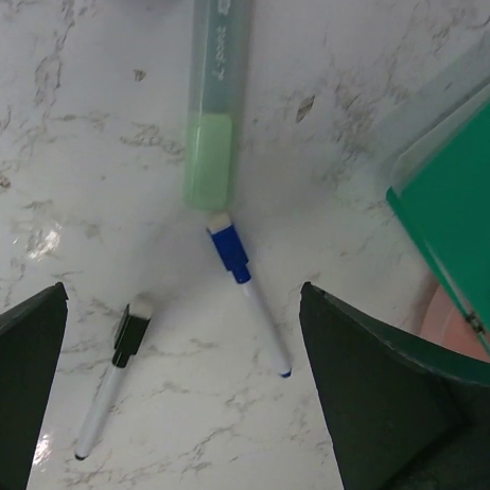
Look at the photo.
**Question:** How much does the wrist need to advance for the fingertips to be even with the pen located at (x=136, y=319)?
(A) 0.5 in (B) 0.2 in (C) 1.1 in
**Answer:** C

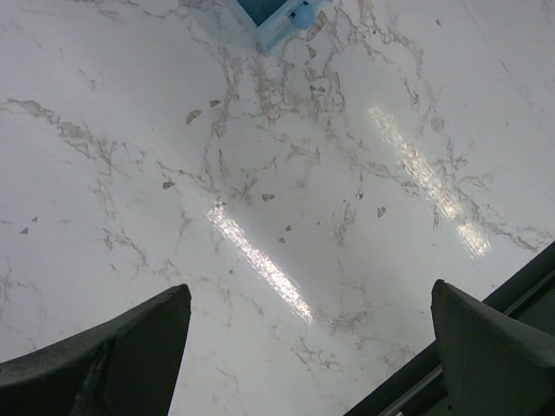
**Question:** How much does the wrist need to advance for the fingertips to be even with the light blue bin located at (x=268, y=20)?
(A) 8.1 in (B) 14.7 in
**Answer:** A

